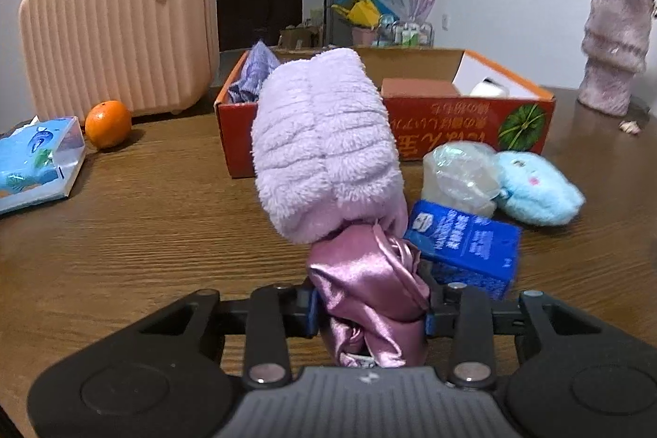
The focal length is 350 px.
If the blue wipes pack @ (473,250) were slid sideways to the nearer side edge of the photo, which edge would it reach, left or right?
right
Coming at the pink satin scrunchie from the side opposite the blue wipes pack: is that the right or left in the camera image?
left
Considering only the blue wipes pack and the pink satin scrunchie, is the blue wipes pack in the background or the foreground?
the background
